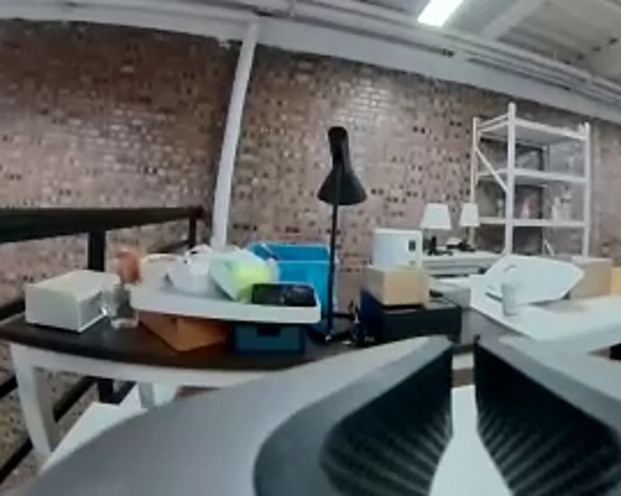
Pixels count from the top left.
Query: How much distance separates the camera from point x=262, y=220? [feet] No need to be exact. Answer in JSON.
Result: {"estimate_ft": 9}
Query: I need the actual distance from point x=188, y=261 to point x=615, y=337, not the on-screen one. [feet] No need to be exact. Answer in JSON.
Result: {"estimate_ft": 4}
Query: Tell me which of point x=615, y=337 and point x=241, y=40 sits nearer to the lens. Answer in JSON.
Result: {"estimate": "point x=615, y=337"}
